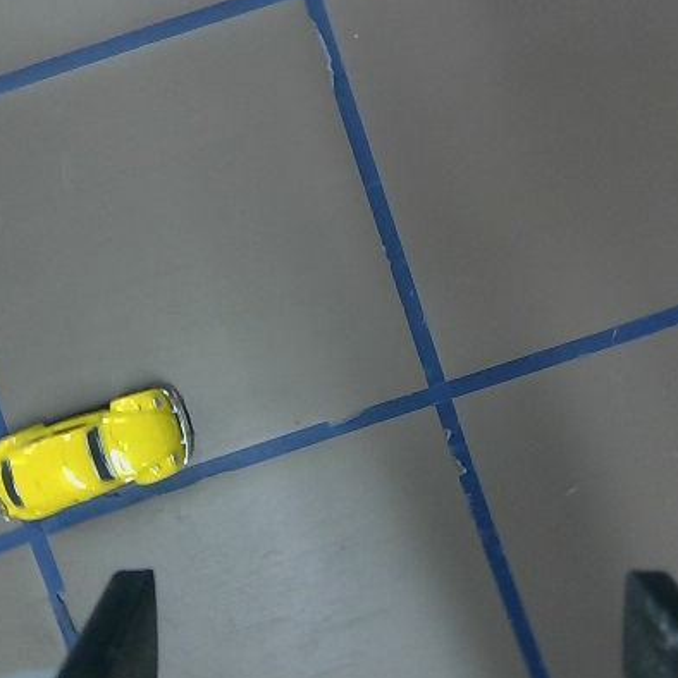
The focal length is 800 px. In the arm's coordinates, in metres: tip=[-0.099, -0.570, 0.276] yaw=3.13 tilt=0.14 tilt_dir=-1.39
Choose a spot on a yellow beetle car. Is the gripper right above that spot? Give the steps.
Yellow beetle car: at (40, 470)
Going straight down, the gripper lands at: (364, 421)
Error right in the picture ≈ -0.168 m
Error up in the picture ≈ -0.018 m
Picture right, in the arm's axes = (cos(yaw), sin(yaw)) = (cos(3.13), sin(3.13)) = (-1.000, 0.012)
Picture up, in the arm's axes = (-sin(yaw), cos(yaw)) = (-0.012, -1.000)
Move = error right · picture right + error up · picture up = -0.168 · (-1.000, 0.012) + (-0.018) · (-0.012, -1.000) = (0.168, 0.016) m
Goal = tip + move = (-0.099, -0.570) + (0.168, 0.016) = (0.069, -0.554) m
Distance to move = √(0.168² + 0.016²) = 0.169 m
Lined up (within 0.02 m)? 0.169 ≥ 0.02, so no
